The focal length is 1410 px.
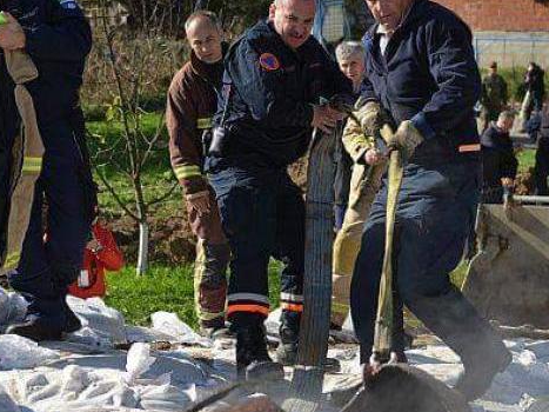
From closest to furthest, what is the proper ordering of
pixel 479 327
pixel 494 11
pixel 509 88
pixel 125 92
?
pixel 479 327
pixel 125 92
pixel 509 88
pixel 494 11

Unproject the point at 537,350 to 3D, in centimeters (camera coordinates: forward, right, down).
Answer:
(641, 119, 65)

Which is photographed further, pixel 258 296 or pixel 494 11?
pixel 494 11

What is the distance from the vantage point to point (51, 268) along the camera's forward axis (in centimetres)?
631

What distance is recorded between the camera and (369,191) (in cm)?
762

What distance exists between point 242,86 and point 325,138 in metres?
0.41

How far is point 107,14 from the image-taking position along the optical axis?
11611mm

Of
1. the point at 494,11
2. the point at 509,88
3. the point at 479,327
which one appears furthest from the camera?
the point at 494,11

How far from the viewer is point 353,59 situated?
7441 mm

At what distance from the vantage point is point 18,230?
20.1 ft

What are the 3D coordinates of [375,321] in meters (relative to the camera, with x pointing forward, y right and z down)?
(5.54, 0.40, 0.45)

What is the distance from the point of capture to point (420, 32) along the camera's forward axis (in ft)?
18.3

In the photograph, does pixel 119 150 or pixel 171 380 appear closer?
pixel 171 380

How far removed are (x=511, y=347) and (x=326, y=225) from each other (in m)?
1.20

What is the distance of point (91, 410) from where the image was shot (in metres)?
5.04

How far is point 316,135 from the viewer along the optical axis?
584cm

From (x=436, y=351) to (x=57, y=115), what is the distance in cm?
205

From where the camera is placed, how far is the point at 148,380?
545 centimetres

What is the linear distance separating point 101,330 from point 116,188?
8943mm

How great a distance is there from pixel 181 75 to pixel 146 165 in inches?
378

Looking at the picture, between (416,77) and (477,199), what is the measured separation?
560mm

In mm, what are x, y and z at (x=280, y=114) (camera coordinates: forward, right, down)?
(5758, 24, -372)

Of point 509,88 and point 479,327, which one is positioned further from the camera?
point 509,88
